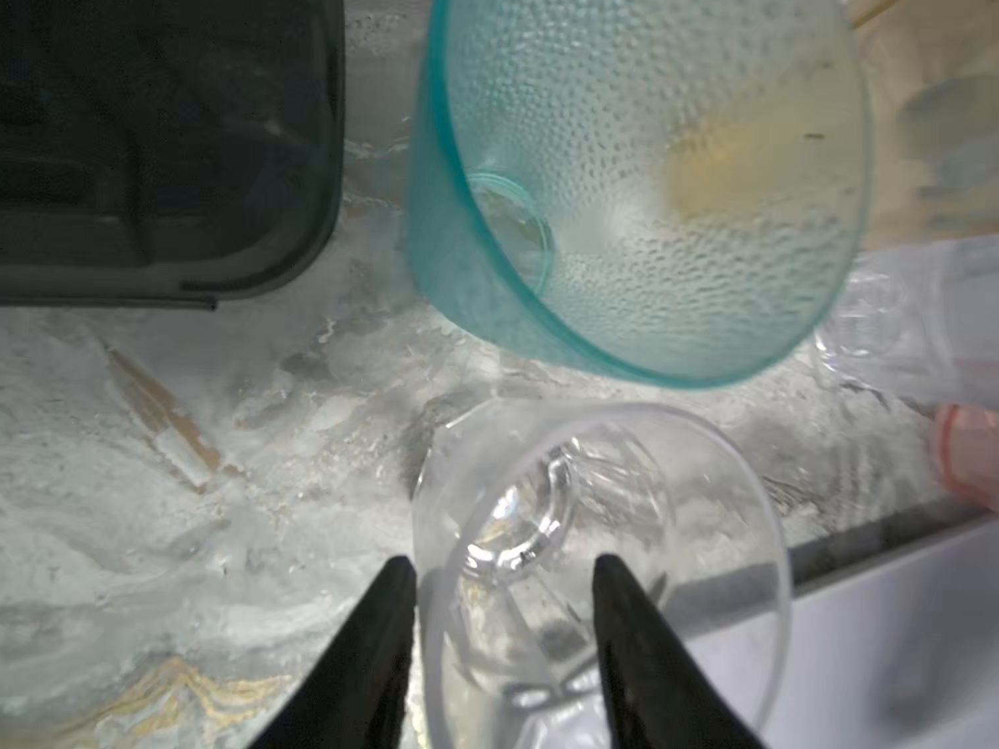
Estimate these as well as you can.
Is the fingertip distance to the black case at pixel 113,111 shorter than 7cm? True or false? False.
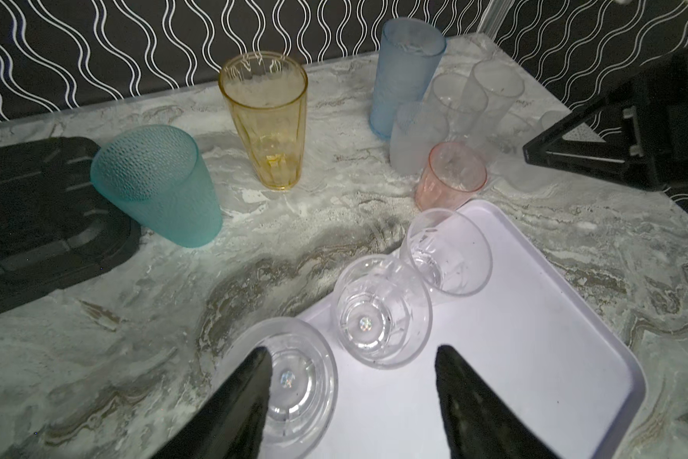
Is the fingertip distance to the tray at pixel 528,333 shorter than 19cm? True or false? False.
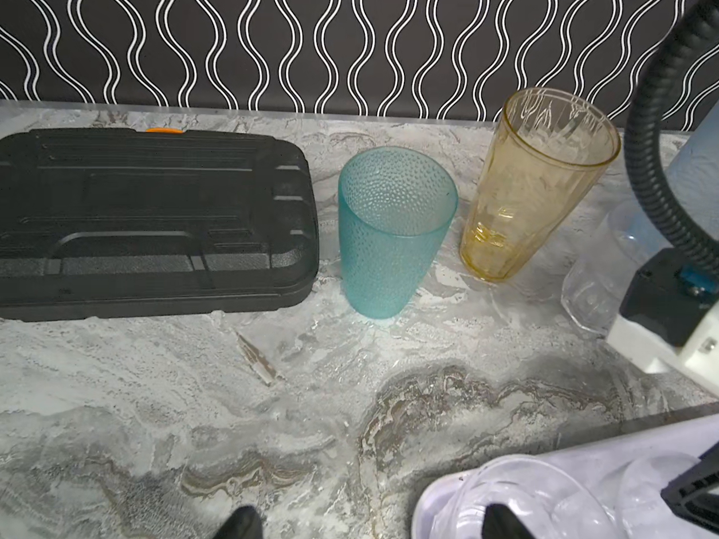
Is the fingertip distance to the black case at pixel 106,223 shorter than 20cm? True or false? False.
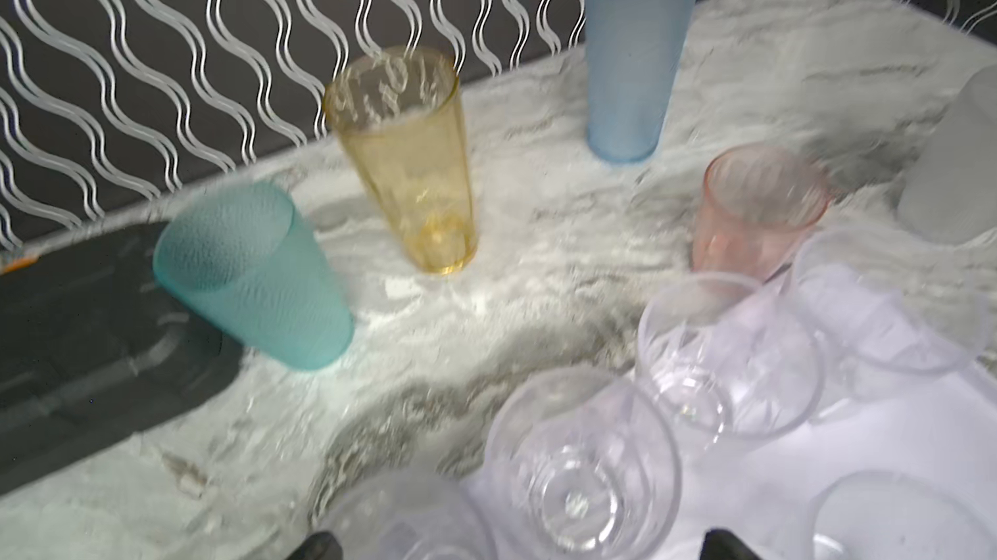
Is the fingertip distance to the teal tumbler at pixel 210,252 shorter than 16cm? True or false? False.
